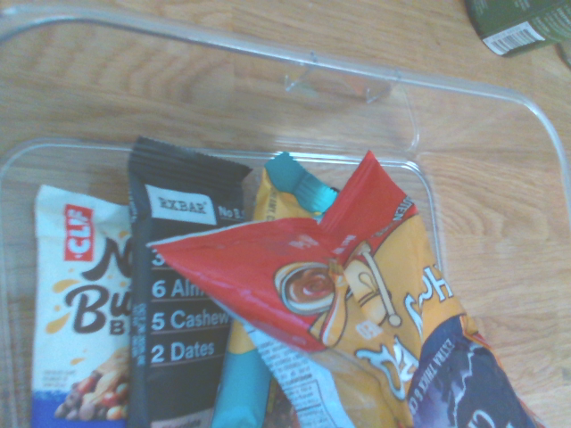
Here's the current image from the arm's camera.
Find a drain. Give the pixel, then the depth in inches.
not visible

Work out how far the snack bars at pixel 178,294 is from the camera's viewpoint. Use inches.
7.8

